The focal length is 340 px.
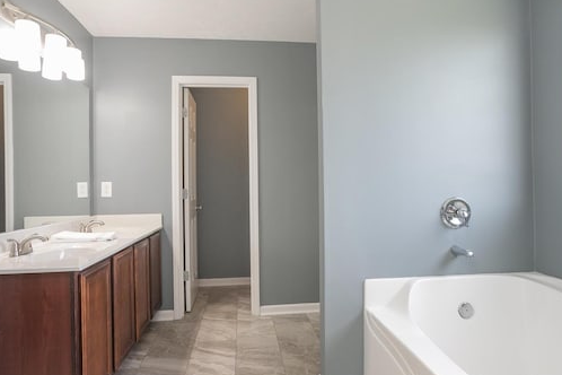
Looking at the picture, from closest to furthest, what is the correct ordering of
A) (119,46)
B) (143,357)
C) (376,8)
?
(376,8) < (143,357) < (119,46)

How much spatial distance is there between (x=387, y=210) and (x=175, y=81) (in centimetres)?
211

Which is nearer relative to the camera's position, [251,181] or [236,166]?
[251,181]

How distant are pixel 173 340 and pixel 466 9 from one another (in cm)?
290

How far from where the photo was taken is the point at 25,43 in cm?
190

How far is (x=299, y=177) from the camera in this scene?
3.08m

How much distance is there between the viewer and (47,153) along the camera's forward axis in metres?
2.25

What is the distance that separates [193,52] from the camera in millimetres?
2958

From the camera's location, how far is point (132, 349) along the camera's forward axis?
7.97 ft

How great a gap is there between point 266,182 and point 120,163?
4.10 ft

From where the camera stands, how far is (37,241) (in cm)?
211

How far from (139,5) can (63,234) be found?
1.63 metres

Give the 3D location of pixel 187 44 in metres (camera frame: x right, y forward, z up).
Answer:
(-0.81, 2.95, 1.24)

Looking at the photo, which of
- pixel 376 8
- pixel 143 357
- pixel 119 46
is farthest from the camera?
pixel 119 46

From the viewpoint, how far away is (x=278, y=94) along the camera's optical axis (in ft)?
9.99

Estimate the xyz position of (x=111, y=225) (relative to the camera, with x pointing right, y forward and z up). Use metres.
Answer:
(-1.41, 2.87, -0.31)

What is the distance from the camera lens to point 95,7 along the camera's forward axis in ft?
7.93

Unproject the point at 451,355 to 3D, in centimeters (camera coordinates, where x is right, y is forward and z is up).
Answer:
(88, 176, -86)

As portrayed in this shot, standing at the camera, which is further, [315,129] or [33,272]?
[315,129]

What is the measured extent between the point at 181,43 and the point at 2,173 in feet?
5.66

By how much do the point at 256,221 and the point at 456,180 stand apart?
1.67 m

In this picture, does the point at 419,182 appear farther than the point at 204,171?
No

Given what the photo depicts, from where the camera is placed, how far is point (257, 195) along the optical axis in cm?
302
